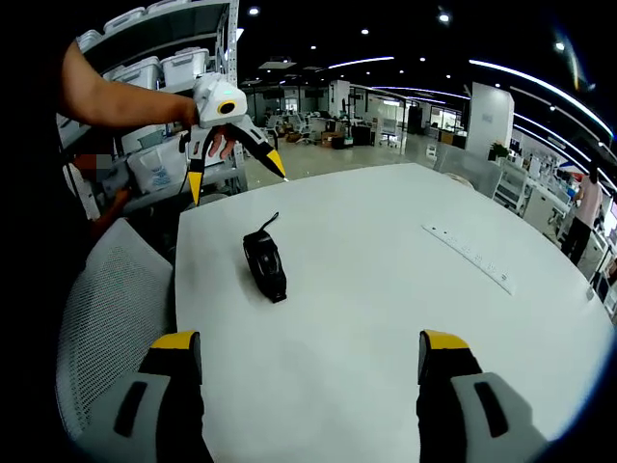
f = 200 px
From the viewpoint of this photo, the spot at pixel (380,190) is 65.3cm away.
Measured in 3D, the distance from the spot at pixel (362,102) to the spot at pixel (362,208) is 596.5cm.
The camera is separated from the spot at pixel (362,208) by 54.8cm.
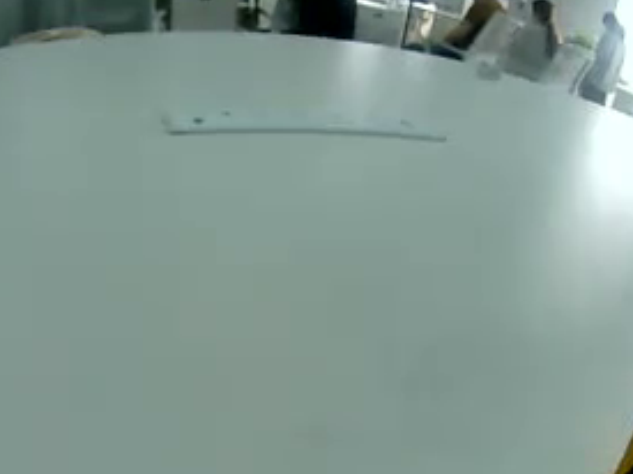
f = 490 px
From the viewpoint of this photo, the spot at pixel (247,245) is 28.2cm away.
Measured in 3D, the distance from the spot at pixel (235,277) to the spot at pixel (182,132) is 21.9cm.
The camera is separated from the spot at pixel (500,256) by 33.1cm.
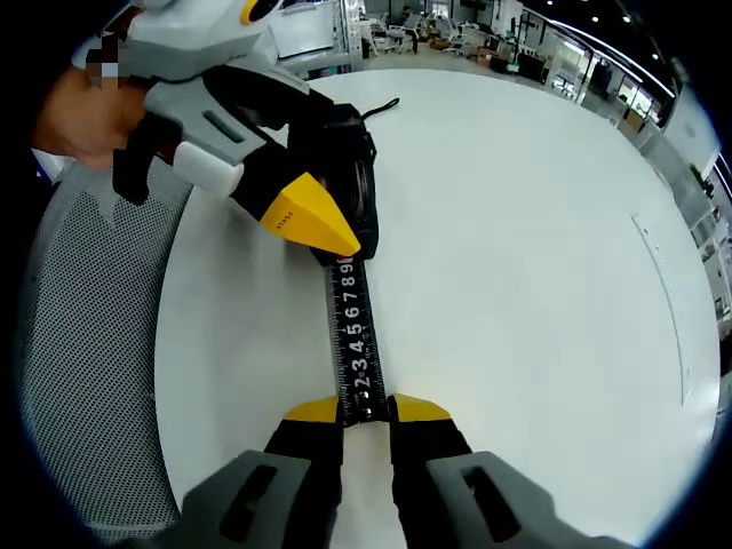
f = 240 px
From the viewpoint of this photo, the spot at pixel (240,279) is 16.3cm away.
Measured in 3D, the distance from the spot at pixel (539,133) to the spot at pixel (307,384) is 42.1cm.
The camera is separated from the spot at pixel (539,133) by 24.2cm.
